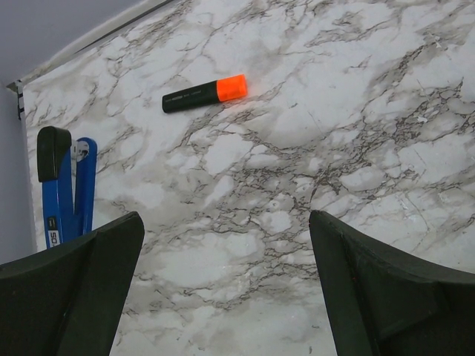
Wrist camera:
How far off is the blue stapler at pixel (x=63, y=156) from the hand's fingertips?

Approximately 267 millimetres.

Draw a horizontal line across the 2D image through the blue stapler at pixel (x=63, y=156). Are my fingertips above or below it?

Below.

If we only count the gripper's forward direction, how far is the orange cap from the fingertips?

About 212 millimetres.

